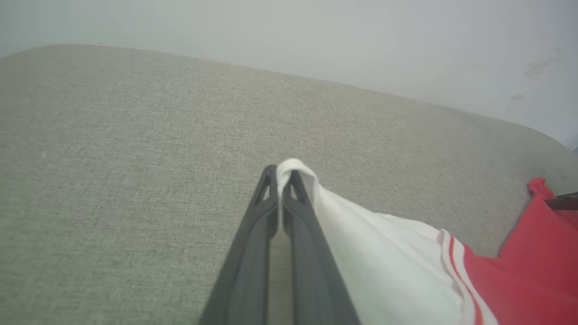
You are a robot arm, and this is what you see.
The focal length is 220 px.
Q1. How far is the spot at pixel (x=316, y=151) from where the picture was taken (m)?
A1. Roughly 0.223 m.

Q2. Estimate depth: the pale wall at pixel (x=316, y=31). Answer in m.
A2. It's 0.494 m away.

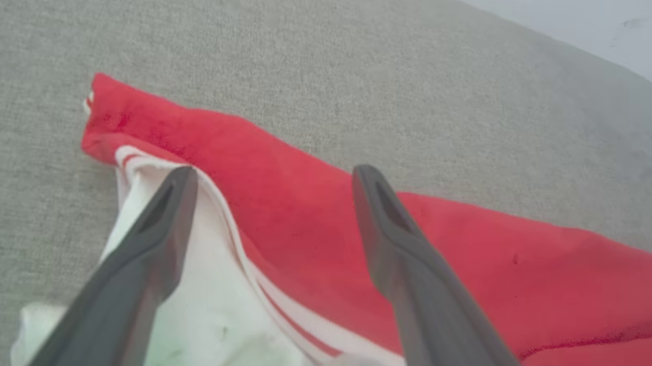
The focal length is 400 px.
Q3. How far is the spot at pixel (x=318, y=221) from where the picture was taken (m)?
A3. Roughly 0.176 m.

Q4. Estimate depth: the garment at pixel (x=502, y=277). Answer in m.
A4. It's 0.216 m away.

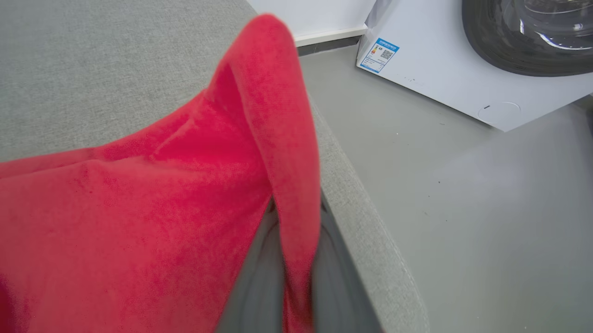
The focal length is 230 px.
Q5. How far is the spot at pixel (x=219, y=47) from where the picture was taken (m)?
A5. Roughly 0.211 m.

Q6. Estimate depth: the spot at pixel (x=437, y=13). Answer in m.
A6. It's 0.532 m away.

